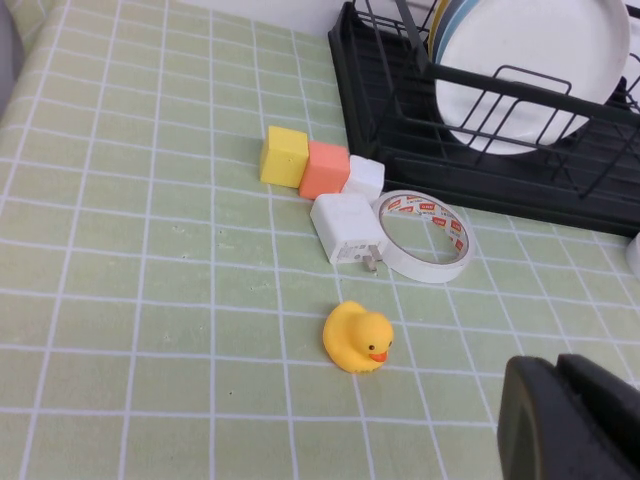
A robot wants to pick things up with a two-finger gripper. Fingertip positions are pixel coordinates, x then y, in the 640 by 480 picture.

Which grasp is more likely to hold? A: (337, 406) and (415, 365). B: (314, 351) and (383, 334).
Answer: B

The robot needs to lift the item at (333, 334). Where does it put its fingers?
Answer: [[316, 299], [388, 393]]

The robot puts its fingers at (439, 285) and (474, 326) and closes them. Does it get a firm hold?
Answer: No

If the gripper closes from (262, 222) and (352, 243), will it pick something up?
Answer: No

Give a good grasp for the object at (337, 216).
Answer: [[304, 202], [390, 221]]

